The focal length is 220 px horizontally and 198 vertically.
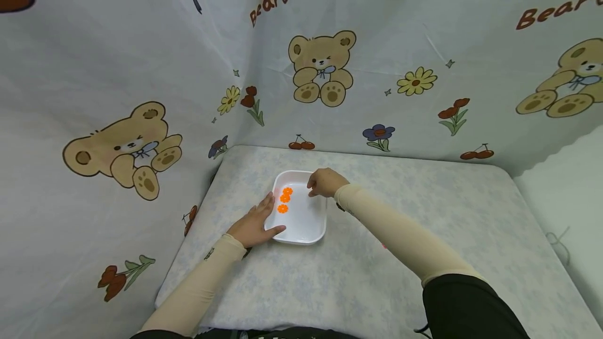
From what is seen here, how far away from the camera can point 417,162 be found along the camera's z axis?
80.0 centimetres

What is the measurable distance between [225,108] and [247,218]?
1.035 feet

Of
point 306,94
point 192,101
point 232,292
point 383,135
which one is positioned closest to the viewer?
point 192,101

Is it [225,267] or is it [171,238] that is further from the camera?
[171,238]

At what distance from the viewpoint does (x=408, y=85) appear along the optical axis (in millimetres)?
563

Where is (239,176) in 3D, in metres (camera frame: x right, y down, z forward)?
(-0.207, 0.026, 0.773)

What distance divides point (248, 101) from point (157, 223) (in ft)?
1.52

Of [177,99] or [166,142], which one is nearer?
[177,99]

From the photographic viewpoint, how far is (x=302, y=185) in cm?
73.9

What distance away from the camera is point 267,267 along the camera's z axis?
1.873ft

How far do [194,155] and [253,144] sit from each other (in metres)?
0.29

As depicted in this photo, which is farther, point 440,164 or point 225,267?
point 440,164

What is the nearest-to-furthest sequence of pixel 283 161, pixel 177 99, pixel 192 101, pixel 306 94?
pixel 177 99 → pixel 192 101 → pixel 306 94 → pixel 283 161

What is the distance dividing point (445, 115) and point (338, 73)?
0.35 meters

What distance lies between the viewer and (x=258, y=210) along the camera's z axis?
590 millimetres

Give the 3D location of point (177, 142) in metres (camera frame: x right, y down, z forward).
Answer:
(-0.267, -0.067, 0.487)

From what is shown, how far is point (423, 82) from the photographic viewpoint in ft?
1.81

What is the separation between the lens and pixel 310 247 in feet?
1.98

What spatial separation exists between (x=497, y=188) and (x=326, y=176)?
61.1 centimetres

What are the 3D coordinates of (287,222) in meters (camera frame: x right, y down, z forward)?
(-0.032, 0.169, 0.632)

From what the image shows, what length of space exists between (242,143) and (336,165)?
37.6cm

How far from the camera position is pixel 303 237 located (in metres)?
0.58

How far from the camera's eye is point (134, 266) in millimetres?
425
